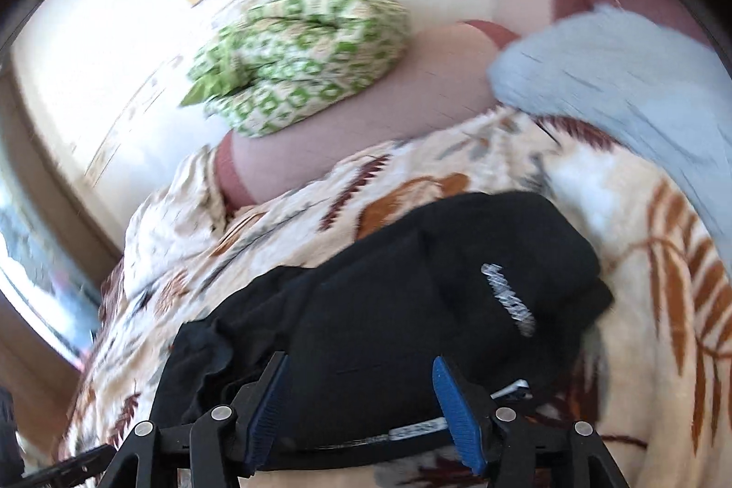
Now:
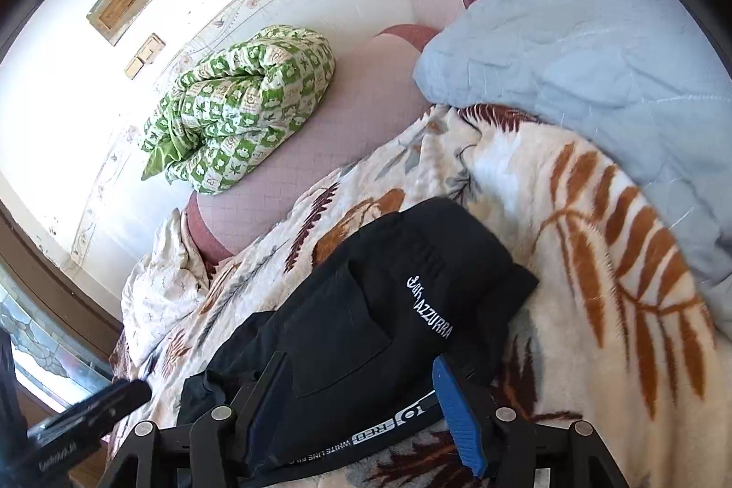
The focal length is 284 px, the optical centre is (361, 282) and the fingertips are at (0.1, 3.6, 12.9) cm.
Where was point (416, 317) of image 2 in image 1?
[495, 307]
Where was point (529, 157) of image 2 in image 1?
[627, 179]
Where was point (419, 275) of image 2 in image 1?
[501, 264]
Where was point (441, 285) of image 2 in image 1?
[532, 279]
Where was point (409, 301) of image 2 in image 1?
[488, 290]
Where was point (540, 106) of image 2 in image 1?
[628, 136]
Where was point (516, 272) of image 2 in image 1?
[599, 286]
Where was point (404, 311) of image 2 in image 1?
[478, 298]
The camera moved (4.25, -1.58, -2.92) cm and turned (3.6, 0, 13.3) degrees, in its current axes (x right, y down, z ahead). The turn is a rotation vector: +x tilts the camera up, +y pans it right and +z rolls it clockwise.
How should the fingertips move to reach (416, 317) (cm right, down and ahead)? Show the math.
Same point in image 1: (495, 307)
Lens distortion: too large to triangulate
Depth ≈ 17.1 cm
Right of the camera = (x − centre x) × depth ÷ focal length = (416 − 361) × 17.1 ÷ 284 = 3.3 cm
Down from the camera = (y − centre y) × depth ÷ focal length = (317 − 282) × 17.1 ÷ 284 = 2.1 cm
Offset = (right, down, depth) − fingertips = (3.3, 2.1, 17.1) − (0.1, 3.6, 12.9) = (3.2, -1.5, 4.2) cm
Would the fingertips close on that exact spot? no
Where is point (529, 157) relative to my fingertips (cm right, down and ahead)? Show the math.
Same point in image 1: (627, 179)
Lens distortion: too large to triangulate
Depth ≈ 14.5 cm
Right of the camera ≈ 10.8 cm
Down from the camera ≈ -8.1 cm
Offset = (right, down, depth) − fingertips = (10.8, -8.1, 14.5) − (0.1, 3.6, 12.9) = (10.7, -11.7, 1.6) cm
Would the fingertips close on that exact spot? no
